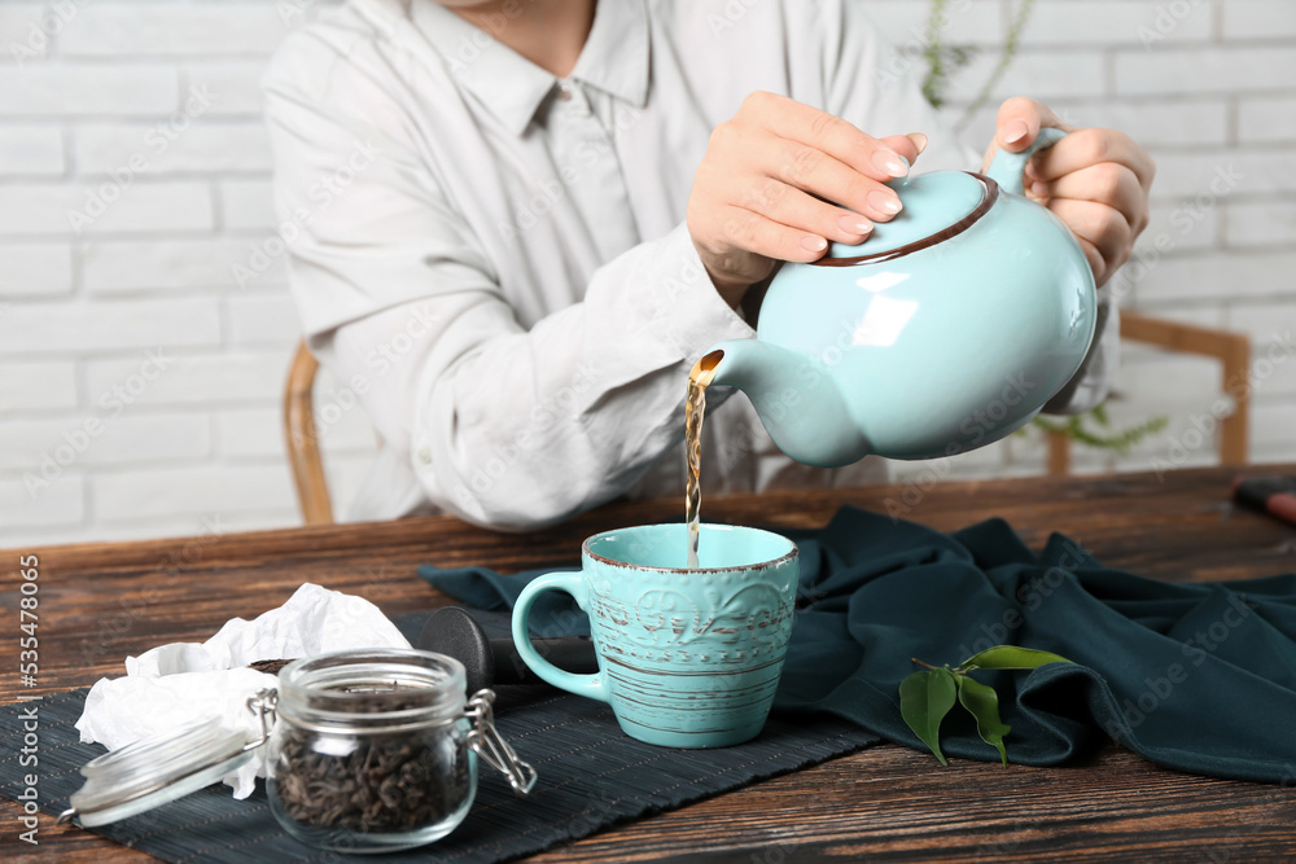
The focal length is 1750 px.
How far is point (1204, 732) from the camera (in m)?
0.780
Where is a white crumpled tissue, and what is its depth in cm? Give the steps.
Location: (227, 674)
Endpoints: (82, 733), (377, 609)
Apparent size = sqrt((377 - 82)^2 + (733 - 609)^2) = 320 px
Physical size: about 15.0 cm
Depth = focal length * physical size / apparent size = 1750 * 15.0 / 320 = 82.0 cm
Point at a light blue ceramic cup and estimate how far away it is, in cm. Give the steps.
Location: (679, 628)
Endpoints: (513, 628), (791, 631)
Apparent size = sqrt((791 - 513)^2 + (631 - 628)^2) = 278 px
Physical size: about 12.3 cm
Depth = focal length * physical size / apparent size = 1750 * 12.3 / 278 = 77.4 cm
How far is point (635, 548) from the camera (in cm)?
84.6
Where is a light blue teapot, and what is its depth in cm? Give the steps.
Location: (920, 324)
Endpoints: (757, 409), (1076, 242)
Apparent size = sqrt((1076 - 757)^2 + (409 - 242)^2) = 360 px
Physical size: about 16.2 cm
Depth = focal length * physical size / apparent size = 1750 * 16.2 / 360 = 78.8 cm
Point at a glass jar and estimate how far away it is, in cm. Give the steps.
Location: (331, 753)
Endpoints: (86, 780), (498, 733)
Apparent size = sqrt((498 - 86)^2 + (780 - 733)^2) = 415 px
Physical size: about 16.2 cm
Depth = focal length * physical size / apparent size = 1750 * 16.2 / 415 = 68.3 cm
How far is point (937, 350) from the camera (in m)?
0.774
